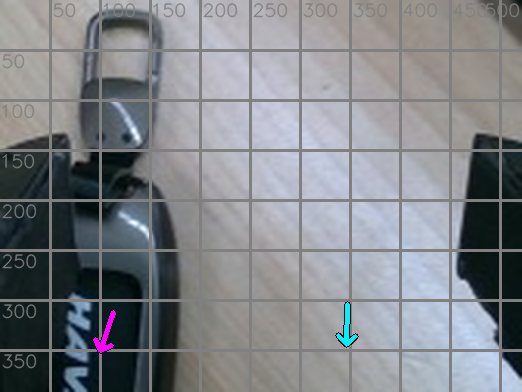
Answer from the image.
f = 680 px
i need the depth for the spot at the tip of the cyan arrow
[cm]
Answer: 18.2 cm
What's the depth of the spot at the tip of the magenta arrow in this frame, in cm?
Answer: 15.9 cm
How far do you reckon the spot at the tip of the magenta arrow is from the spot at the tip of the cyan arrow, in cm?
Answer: 6.4 cm
